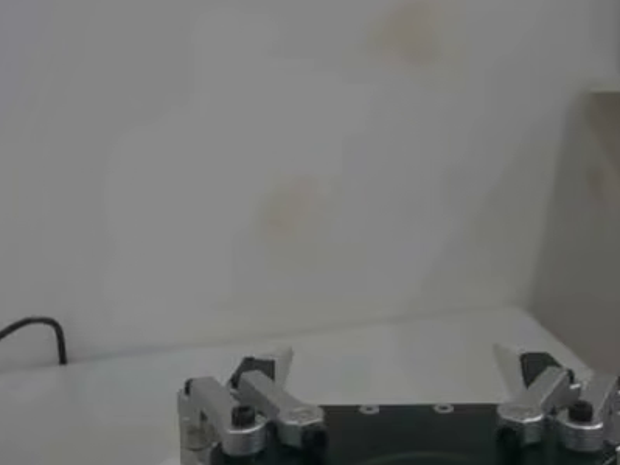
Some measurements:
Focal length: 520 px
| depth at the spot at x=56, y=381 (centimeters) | 55 |
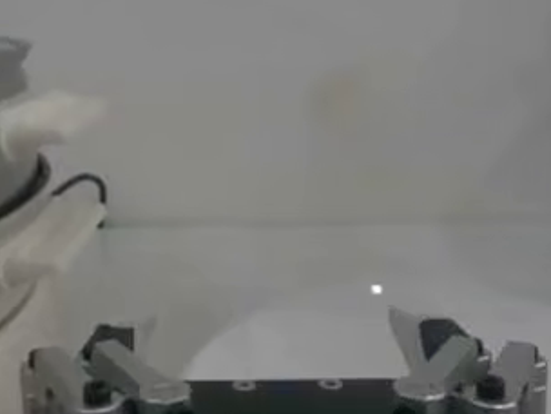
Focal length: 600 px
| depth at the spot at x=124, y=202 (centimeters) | 63 |
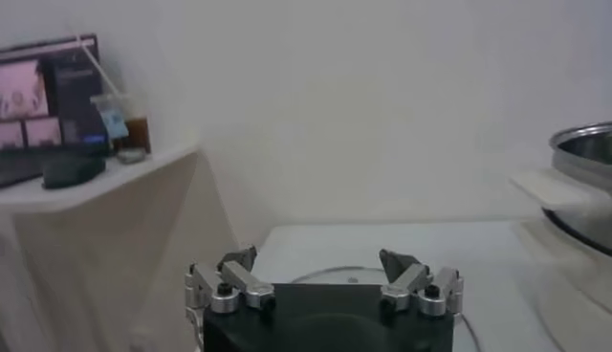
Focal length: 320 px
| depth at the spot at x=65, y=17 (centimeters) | 71 |
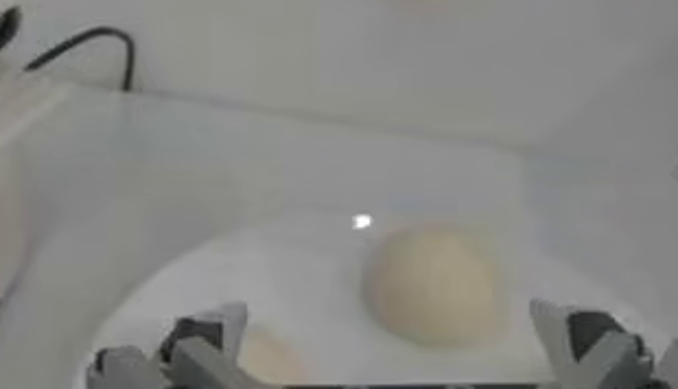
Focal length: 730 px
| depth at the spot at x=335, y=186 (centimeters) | 55 |
